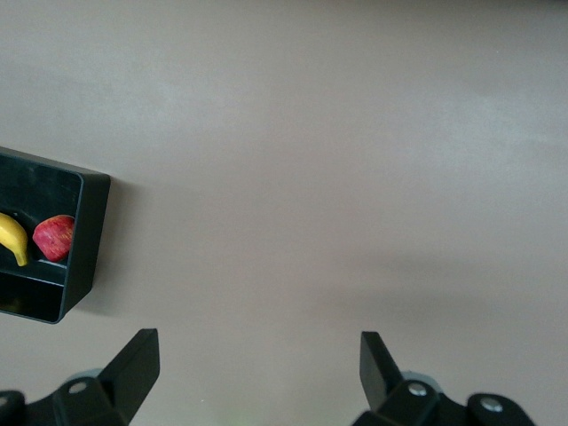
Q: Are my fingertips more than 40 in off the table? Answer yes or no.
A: No.
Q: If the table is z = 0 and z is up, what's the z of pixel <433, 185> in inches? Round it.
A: 0
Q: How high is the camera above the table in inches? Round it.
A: 23
